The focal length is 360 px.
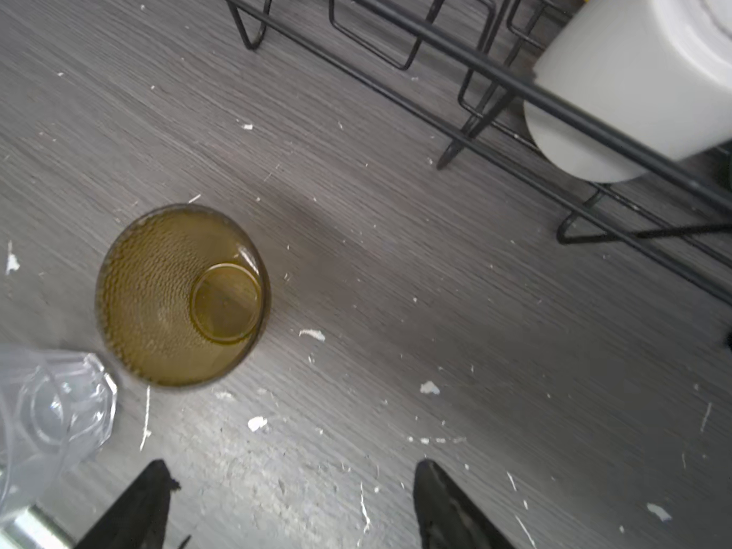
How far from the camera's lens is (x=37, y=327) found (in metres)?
0.194

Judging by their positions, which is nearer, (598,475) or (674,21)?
(674,21)

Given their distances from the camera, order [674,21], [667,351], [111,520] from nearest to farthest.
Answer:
1. [111,520]
2. [674,21]
3. [667,351]

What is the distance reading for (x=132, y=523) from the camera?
0.207 ft

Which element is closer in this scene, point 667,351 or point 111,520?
point 111,520

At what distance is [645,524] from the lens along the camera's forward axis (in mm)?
236

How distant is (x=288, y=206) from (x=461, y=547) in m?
0.189

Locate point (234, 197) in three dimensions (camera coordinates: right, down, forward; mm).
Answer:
(-87, -47, 222)

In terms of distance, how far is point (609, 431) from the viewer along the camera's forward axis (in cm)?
23.9

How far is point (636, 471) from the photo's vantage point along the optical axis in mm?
238

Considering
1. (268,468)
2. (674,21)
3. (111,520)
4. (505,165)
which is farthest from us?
(505,165)

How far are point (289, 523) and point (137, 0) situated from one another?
0.341m

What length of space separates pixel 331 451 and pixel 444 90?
0.224 metres

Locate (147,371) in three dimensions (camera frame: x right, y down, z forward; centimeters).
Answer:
(-9.1, 3.8, 13.5)

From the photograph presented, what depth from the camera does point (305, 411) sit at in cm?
21.4

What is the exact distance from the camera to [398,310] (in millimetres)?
229

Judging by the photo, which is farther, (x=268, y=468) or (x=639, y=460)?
(x=639, y=460)

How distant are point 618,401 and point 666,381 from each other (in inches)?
1.14

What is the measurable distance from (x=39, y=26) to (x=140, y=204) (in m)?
0.149

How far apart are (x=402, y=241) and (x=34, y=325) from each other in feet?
0.795

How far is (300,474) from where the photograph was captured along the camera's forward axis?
0.689 feet

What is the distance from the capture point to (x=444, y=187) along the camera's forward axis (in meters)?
0.241

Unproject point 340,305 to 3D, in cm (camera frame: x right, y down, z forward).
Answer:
(-1.8, 1.8, 22.4)
